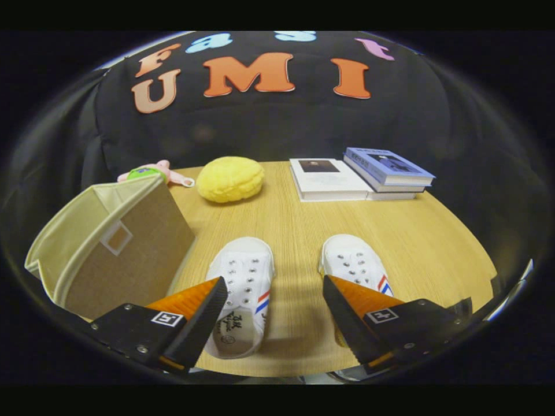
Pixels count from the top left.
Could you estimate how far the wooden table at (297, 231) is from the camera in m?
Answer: Roughly 0.251 meters from the viewpoint.
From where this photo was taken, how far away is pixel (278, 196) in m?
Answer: Close to 0.331 meters.
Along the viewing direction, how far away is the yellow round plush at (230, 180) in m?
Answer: 0.280 meters or so.
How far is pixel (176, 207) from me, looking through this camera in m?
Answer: Pixel (176, 207) sits about 0.198 meters away.
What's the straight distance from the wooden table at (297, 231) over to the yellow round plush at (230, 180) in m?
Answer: Straight line: 0.151 meters.
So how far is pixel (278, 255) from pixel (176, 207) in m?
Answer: Around 0.163 meters, point to point.
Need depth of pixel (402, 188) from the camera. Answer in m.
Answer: 0.298 meters from the camera.
